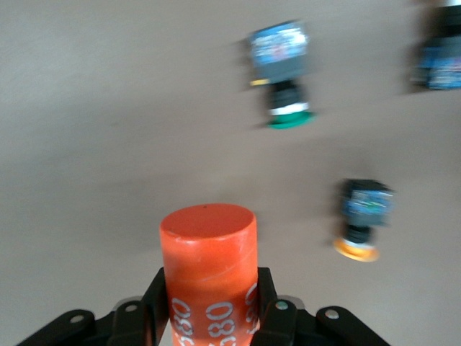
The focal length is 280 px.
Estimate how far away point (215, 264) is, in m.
0.119
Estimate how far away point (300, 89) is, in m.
0.222
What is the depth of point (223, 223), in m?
0.132
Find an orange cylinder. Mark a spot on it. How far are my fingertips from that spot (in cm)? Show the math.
Where the fingertips would meet: at (215, 281), depth ≈ 16.4 cm
Orange cylinder: at (209, 241), depth ≈ 11.7 cm
Forward = object depth − fingertip depth = 11.7 − 16.4 = -4.7 cm
Right of the fingertips ≈ 0.0 cm
Down from the fingertips ≈ -3.5 cm
Straight-line distance = √(forward² + right² + down²) = √((-4.7)² + 0.0² + (-3.5)²) = 5.9 cm
